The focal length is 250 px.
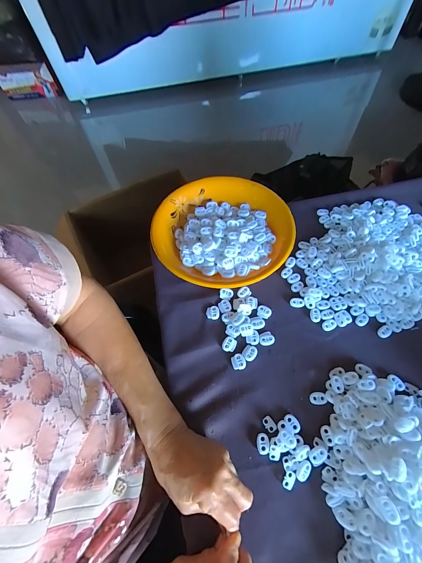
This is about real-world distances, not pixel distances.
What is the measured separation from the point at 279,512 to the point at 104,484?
0.638 ft

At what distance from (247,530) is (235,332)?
0.733 feet

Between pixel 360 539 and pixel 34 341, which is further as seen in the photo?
pixel 360 539

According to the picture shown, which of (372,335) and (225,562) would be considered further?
(372,335)

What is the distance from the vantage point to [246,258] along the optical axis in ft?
1.346

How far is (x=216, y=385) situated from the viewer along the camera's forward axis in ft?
1.137

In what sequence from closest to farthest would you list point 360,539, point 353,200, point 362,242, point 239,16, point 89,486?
point 89,486 → point 360,539 → point 362,242 → point 353,200 → point 239,16

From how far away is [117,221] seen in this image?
985 mm

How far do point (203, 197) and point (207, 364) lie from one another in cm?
32.0

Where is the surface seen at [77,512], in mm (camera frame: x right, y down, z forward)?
(-115, 200, 220)

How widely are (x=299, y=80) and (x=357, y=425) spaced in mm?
2504

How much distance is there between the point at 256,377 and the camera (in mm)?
348

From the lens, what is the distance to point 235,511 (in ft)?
0.800

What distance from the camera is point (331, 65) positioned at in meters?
1.918

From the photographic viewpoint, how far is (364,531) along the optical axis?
0.254 metres

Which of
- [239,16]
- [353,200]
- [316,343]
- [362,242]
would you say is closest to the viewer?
[316,343]

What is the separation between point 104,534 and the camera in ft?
0.775

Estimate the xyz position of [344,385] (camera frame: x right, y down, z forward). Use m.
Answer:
(0.180, 0.140, 0.329)

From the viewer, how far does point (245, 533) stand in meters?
0.270

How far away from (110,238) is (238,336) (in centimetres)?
83.9

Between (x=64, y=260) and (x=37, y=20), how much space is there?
227.7cm

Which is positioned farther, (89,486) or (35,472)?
(89,486)

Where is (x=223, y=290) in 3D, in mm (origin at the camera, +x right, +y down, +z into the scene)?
(22, 14, 408)
